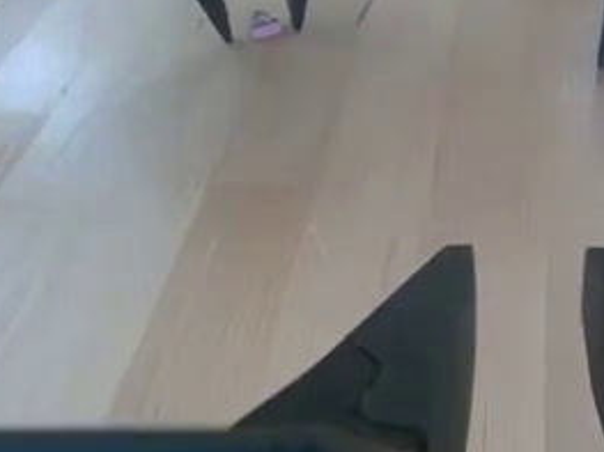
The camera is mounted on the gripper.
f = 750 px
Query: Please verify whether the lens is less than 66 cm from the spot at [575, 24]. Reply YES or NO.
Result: YES
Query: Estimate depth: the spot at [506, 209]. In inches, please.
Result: Seen from the camera, the spot at [506, 209] lies at a depth of 11.0 in.
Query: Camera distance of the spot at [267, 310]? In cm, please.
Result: From the lens, the spot at [267, 310] is about 27.5 cm away.
